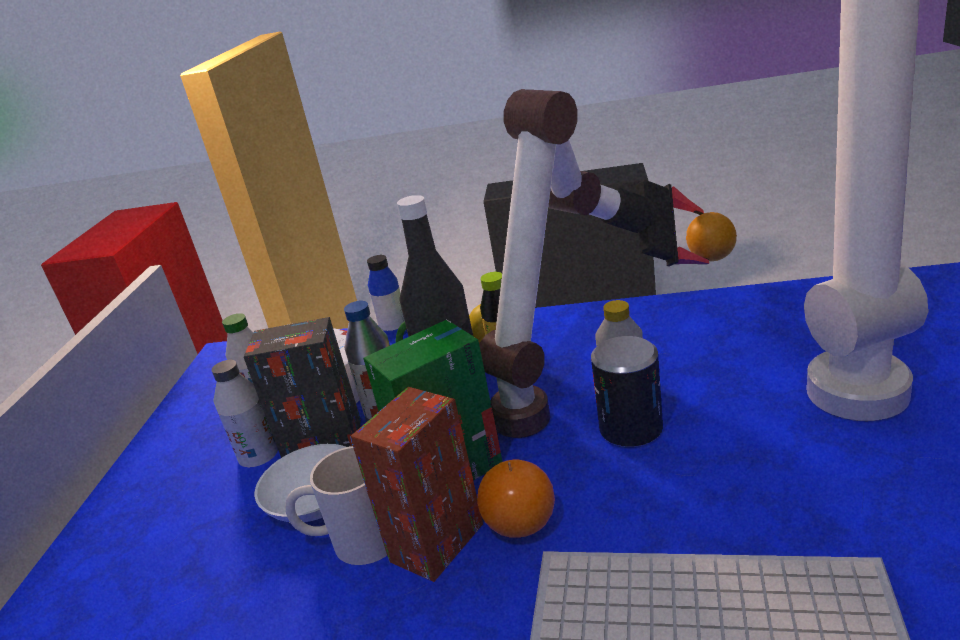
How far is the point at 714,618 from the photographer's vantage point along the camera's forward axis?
63.5 centimetres

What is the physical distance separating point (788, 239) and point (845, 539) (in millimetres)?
2432

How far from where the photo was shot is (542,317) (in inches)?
46.14

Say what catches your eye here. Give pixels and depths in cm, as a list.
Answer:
- can [627, 391]: 82.7 cm

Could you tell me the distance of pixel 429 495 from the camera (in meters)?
0.71

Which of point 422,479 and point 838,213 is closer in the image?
point 422,479

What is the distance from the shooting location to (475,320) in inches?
42.73

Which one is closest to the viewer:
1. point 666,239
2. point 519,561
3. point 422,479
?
point 422,479

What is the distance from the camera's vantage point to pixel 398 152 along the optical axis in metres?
4.99

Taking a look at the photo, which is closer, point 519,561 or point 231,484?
point 519,561

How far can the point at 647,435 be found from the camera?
859 mm

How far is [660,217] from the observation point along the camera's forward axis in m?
1.07

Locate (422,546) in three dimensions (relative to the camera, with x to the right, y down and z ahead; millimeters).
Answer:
(-55, 216, 722)

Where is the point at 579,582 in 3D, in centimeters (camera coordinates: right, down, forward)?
(9.1, 24.0, 69.2)

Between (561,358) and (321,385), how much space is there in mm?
341

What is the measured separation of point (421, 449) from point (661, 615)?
0.25m

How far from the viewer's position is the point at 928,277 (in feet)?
3.55

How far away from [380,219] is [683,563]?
337.9cm
